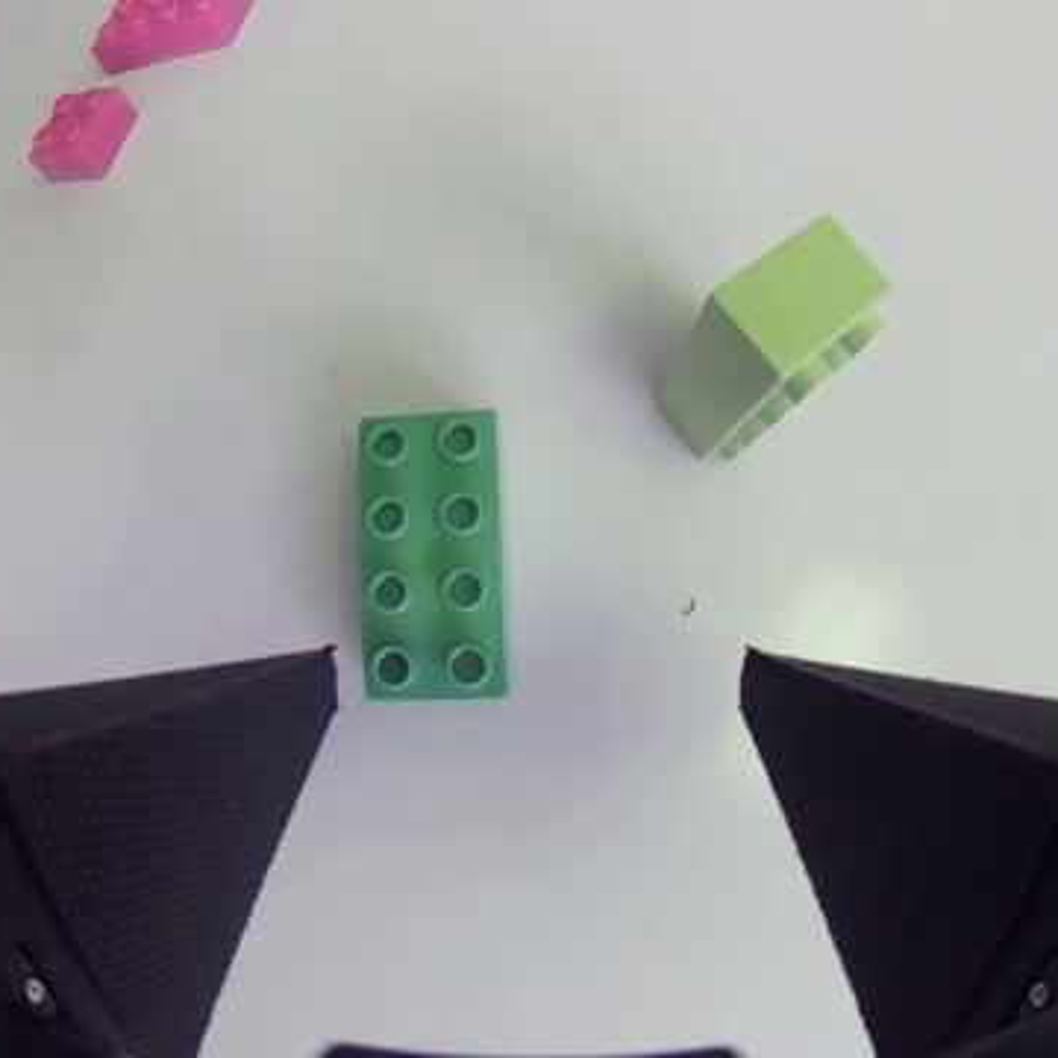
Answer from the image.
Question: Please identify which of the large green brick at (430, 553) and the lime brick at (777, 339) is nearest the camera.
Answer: lime brick

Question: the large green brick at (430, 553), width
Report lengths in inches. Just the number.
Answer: 1.2

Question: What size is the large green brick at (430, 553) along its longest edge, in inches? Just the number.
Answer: 2.4

